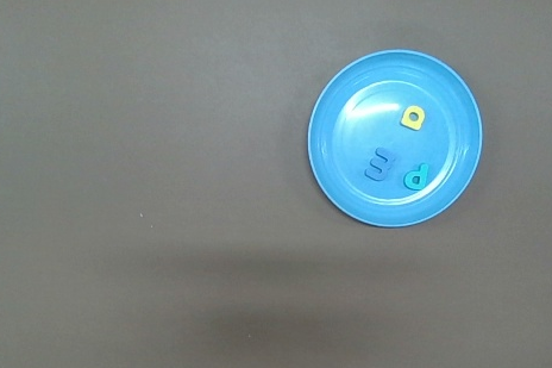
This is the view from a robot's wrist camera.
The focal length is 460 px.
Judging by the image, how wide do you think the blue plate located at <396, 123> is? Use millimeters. 196 millimeters
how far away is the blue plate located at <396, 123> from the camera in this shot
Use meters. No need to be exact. 0.53 meters
